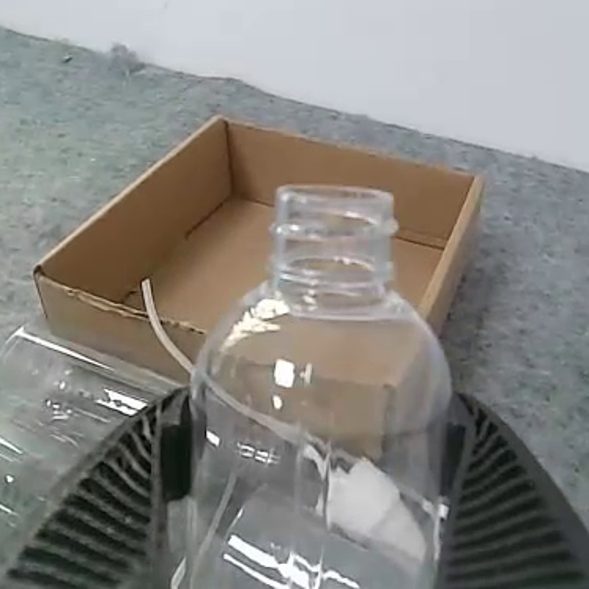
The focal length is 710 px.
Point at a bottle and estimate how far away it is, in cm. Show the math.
Location: (323, 380)
Endpoints: (192, 409), (444, 422)
Span in the image = √((444 − 192)² + (422 − 409)²) = 252 px
Real span ≈ 4.2 cm
Depth = focal length × real span ÷ span in the image = 710 × 4.2 ÷ 252 = 11.8 cm
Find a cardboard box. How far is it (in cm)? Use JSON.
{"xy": [186, 229], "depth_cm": 38.6}
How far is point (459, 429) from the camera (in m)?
0.12
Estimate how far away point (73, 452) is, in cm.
27.7
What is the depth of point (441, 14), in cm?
45.2
